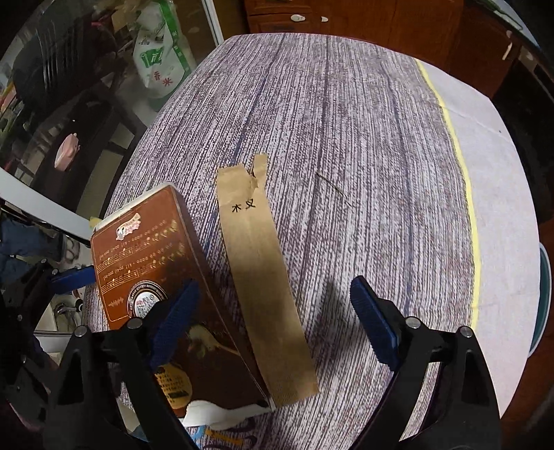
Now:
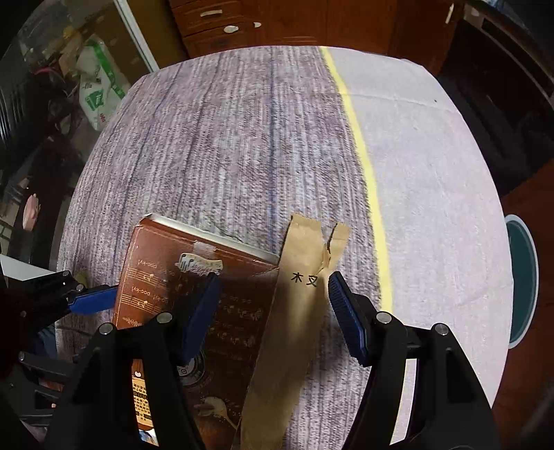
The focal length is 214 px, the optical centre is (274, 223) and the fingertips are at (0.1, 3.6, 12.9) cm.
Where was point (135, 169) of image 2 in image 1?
[253, 114]
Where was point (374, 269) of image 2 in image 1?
[471, 250]
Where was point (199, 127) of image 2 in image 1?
[328, 94]
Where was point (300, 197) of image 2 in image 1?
[426, 180]
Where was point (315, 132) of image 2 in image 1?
[429, 131]
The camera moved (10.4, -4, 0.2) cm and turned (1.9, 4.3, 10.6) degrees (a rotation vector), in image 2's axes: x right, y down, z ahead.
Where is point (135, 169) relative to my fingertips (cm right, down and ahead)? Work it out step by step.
Same point in image 1: (253, 114)
Lens distortion: too large to triangulate
Depth ≈ 20.7 cm
Right of the camera ≈ -16.3 cm
Down from the camera ≈ -6.3 cm
From the fingertips = (right, down, depth) − fingertips = (-16.3, -6.3, 20.7) − (0.1, 3.6, 12.9) = (-16.4, -9.9, 7.8) cm
Between the fingers? no
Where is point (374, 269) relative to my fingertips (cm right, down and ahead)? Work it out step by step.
Same point in image 1: (471, 250)
Lens distortion: too large to triangulate
Depth ≈ 15.1 cm
Right of the camera ≈ 7.8 cm
Down from the camera ≈ 3.6 cm
From the fingertips = (right, down, depth) − fingertips = (7.8, 3.6, 15.1) − (0.1, 3.6, 12.9) = (7.7, 0.0, 2.2) cm
Between the fingers? no
